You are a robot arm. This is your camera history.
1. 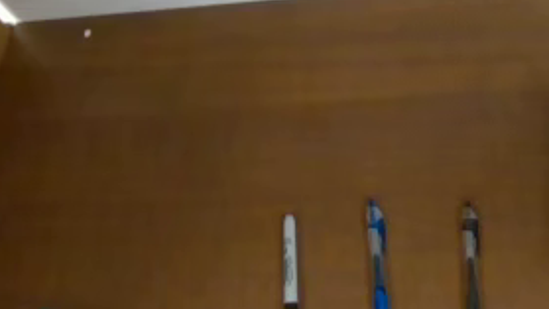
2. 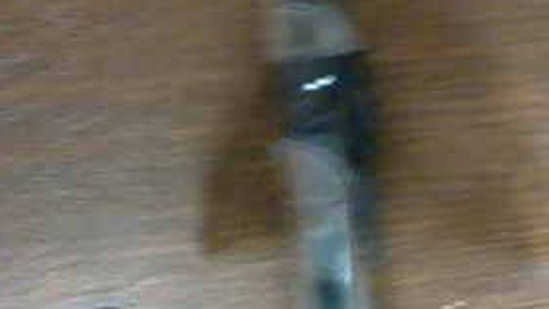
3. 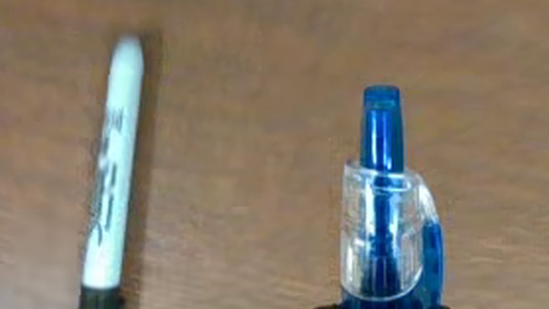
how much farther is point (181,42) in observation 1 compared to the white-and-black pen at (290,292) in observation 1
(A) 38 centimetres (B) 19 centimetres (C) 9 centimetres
B
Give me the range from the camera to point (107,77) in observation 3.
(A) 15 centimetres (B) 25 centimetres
B
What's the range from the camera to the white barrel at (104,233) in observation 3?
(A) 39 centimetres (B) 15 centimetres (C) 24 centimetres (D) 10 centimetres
C
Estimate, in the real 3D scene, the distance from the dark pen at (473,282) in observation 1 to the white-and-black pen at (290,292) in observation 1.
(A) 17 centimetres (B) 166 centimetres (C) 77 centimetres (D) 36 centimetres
A
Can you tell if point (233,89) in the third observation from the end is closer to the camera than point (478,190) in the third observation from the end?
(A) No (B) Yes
A
